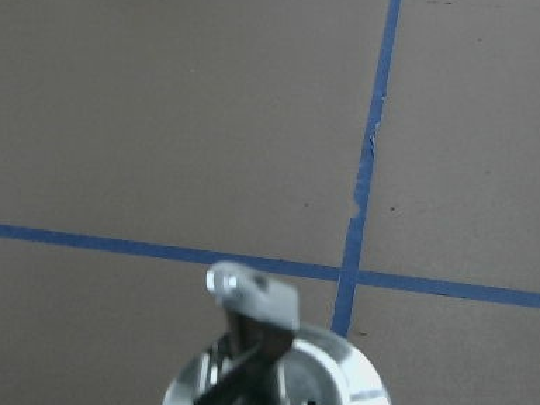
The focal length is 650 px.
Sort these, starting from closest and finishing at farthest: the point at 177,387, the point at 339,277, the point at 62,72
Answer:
the point at 177,387, the point at 339,277, the point at 62,72

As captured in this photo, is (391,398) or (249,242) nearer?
(391,398)

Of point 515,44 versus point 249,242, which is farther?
point 515,44

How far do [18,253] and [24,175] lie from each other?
7.2 centimetres

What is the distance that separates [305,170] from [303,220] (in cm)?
4.5

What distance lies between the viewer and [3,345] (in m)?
0.353

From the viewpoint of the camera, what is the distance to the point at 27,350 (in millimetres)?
350

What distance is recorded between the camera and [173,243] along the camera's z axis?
0.398m

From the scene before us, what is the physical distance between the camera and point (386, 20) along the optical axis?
1.866ft

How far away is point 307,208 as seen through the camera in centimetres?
41.3

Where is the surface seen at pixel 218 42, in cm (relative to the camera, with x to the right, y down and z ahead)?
(-4.4, -13.6, 55.5)

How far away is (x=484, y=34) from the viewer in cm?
54.5

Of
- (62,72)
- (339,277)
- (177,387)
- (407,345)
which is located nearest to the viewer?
(177,387)

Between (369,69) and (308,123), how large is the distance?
0.083 m

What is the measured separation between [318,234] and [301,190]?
0.040 m

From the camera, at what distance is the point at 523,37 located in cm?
53.9

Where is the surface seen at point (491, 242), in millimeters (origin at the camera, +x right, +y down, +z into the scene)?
(133, 24, 386)

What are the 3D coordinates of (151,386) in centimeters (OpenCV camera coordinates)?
(-6.0, 9.3, 33.2)

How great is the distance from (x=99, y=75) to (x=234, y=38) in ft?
0.384

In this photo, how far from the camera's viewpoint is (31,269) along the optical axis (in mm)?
389

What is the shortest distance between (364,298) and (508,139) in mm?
174

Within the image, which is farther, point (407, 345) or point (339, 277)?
point (339, 277)

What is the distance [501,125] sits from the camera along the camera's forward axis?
1.511 feet
